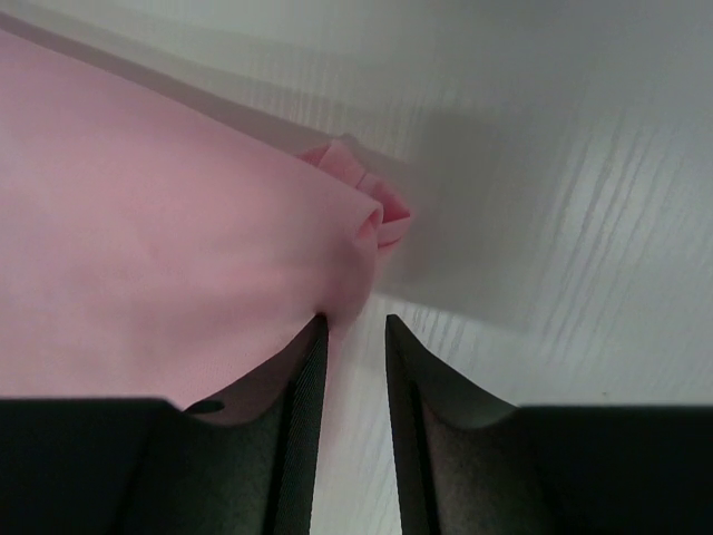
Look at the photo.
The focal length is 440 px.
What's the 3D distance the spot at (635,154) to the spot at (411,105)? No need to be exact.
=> 0.07m
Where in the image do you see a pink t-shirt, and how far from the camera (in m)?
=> (167,258), 0.17m
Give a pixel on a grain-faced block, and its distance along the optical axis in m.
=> Can't see any grain-faced block
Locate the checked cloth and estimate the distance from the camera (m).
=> Not visible
